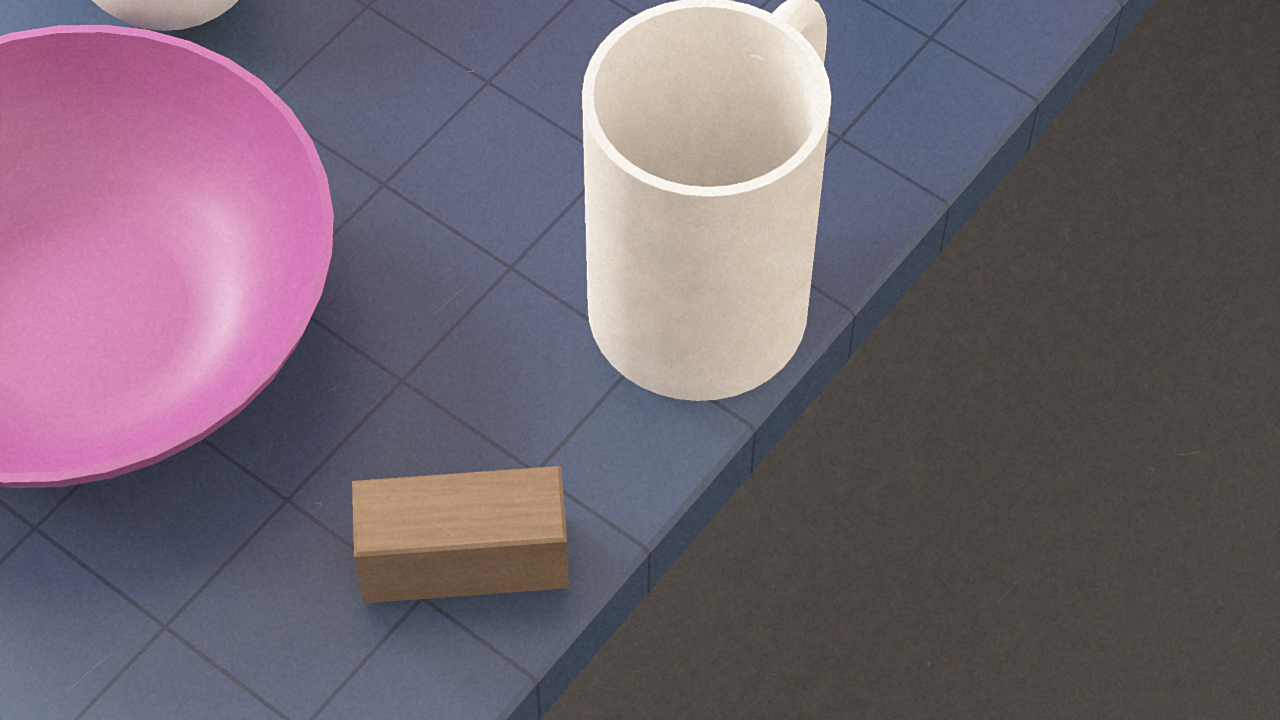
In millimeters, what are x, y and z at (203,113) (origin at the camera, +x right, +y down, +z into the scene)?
(-140, -79, 804)

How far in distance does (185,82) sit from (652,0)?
16.5 cm

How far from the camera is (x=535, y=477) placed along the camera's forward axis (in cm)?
72.8

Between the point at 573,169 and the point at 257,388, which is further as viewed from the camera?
the point at 573,169

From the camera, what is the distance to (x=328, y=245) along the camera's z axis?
2.478ft

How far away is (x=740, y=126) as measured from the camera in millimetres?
765

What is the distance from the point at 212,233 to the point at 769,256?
0.632ft

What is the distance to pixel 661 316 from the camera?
2.433ft

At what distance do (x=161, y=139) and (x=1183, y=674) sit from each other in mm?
792

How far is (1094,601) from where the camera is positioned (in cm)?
143.0

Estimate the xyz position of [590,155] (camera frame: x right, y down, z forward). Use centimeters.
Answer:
(-1.4, -5.8, 70.8)

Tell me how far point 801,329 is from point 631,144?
3.13 inches

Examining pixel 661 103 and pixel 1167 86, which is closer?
pixel 661 103

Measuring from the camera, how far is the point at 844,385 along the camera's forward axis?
150.5 cm

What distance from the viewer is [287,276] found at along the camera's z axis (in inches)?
30.61

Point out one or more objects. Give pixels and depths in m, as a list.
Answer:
- mug (696,251): 0.709 m

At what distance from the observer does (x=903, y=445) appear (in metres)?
1.483

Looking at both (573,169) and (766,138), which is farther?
(573,169)
